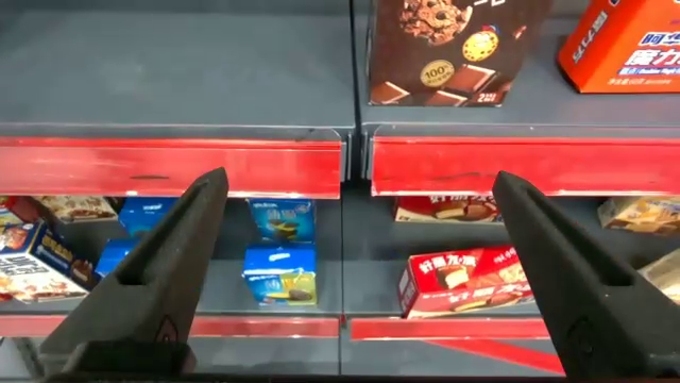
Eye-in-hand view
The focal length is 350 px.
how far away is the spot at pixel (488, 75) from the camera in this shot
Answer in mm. 216
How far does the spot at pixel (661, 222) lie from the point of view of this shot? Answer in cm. 60.5
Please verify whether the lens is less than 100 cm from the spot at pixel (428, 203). yes
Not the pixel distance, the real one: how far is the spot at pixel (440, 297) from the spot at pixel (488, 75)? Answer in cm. 34.6
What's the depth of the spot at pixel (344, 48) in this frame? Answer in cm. 29.3
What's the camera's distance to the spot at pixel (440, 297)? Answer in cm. 47.9
